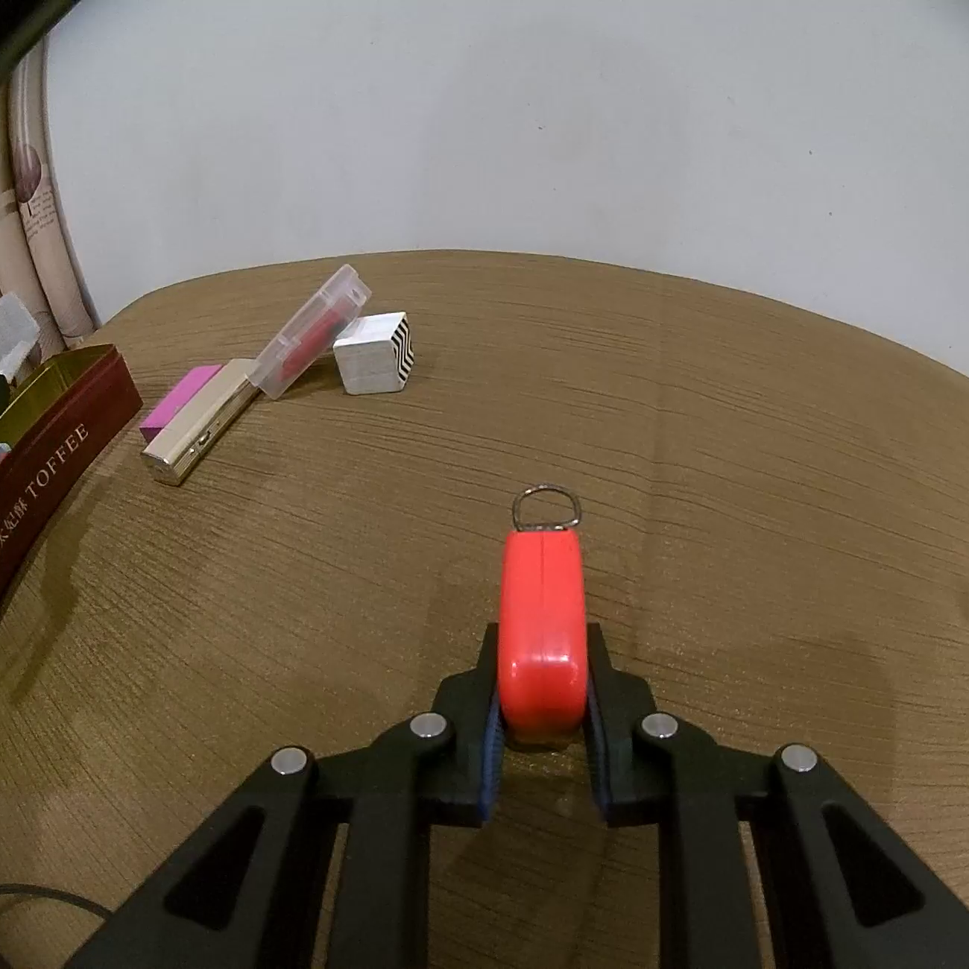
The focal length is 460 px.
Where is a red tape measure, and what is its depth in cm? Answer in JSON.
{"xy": [541, 626], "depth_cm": 9.0}
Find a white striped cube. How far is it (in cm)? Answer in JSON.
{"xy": [373, 354], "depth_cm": 20.3}
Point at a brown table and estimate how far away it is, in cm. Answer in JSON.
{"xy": [772, 484], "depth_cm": 17.7}
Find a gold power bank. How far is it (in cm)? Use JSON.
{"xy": [198, 432], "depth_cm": 18.3}
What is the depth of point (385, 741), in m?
0.069
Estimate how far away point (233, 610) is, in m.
0.136
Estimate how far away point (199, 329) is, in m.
0.306
